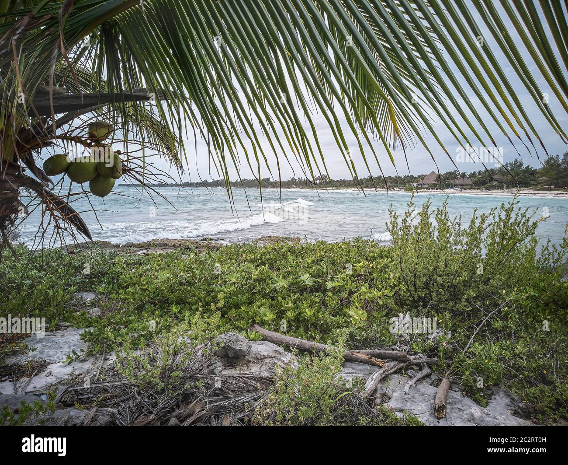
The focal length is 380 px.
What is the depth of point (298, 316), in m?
3.381
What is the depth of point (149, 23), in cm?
124.1
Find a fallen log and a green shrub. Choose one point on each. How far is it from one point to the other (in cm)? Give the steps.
Fallen log: at (315, 346), depth ~ 268.0 cm
Green shrub: at (319, 398), depth ~ 211.6 cm
Gap across the image ~ 12.1 cm
Depth gap = 268.0 - 211.6 = 56.4 cm
Total distance = sqrt(gap across the image**2 + depth gap**2) = sqrt(12.1**2 + 56.4**2) = 57.7 cm
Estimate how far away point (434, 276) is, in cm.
356.9
